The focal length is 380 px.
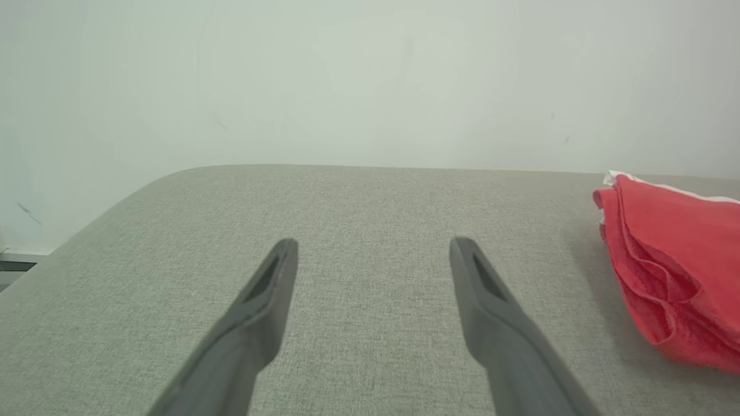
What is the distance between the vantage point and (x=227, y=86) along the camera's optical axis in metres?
0.646

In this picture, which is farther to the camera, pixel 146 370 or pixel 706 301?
pixel 146 370

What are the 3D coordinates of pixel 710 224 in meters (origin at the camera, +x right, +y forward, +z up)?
(0.234, 0.250, -0.011)

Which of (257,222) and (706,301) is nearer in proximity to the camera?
(706,301)

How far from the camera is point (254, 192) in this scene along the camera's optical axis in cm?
43.2

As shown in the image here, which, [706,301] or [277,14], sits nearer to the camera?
[706,301]

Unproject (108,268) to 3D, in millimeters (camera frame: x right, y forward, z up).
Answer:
(-223, 315, -51)

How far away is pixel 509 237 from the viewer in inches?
12.78

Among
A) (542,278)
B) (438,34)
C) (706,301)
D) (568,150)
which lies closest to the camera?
(706,301)

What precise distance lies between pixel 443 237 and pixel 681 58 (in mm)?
546

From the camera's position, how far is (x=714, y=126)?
0.613 metres

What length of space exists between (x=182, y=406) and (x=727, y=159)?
87.5cm

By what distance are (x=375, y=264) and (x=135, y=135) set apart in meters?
0.611

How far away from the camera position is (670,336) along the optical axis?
18.9 cm

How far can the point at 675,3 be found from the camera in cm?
54.7

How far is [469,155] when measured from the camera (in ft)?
2.191

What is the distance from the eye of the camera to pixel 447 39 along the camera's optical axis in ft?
1.949

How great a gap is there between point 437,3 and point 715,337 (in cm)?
54.0

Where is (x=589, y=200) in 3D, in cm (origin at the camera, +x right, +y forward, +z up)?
(23.1, 39.4, 0.8)

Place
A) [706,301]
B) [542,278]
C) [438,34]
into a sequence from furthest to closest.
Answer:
[438,34] > [542,278] > [706,301]

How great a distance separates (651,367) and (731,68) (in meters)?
0.620

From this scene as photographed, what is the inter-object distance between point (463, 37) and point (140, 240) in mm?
519

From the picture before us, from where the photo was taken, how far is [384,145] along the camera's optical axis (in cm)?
66.9
